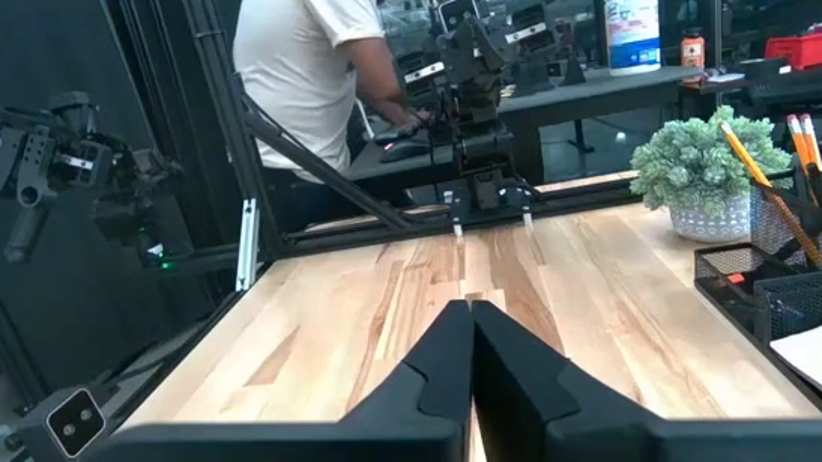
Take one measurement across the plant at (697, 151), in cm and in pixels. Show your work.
Actual size: about 10.0 cm
Opposite edges: (676, 122), (731, 196)
Apparent size = sqrt((731 - 676)^2 + (196 - 122)^2) = 92 px
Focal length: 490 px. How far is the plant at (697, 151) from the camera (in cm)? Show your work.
Distance = focal length * actual size / apparent size = 490 * 10.0 / 92 = 53.3 cm
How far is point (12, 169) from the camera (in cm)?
60.8
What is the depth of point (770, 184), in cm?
42.1
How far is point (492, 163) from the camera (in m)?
0.738
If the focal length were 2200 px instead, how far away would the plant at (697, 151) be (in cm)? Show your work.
Distance = focal length * actual size / apparent size = 2200 * 10.0 / 92 = 239.1 cm
